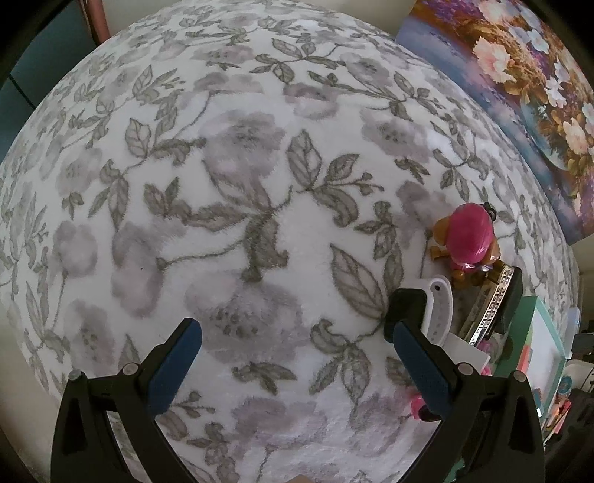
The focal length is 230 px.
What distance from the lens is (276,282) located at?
0.135 m

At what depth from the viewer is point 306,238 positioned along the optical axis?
14.2 centimetres

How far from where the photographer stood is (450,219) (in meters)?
0.113

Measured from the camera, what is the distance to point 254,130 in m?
0.150

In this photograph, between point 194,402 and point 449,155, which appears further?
point 449,155

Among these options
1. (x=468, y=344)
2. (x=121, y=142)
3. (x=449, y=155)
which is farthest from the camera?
(x=449, y=155)

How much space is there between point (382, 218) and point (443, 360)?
0.108 meters

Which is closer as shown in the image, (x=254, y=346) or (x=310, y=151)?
(x=254, y=346)

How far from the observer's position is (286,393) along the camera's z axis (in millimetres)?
124

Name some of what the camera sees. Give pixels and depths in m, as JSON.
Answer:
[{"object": "white watch", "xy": [438, 308], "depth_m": 0.141}]

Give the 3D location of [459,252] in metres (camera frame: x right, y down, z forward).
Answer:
(0.095, -0.002, 0.108)

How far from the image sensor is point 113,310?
0.115 metres

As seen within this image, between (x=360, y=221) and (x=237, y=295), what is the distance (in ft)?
0.306

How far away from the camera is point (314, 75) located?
0.564 ft

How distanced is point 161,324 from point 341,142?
18.1 centimetres

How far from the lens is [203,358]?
0.121 metres

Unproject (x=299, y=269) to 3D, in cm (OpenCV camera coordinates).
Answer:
(0.2, 0.9, 13.8)

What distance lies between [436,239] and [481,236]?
0.113 feet
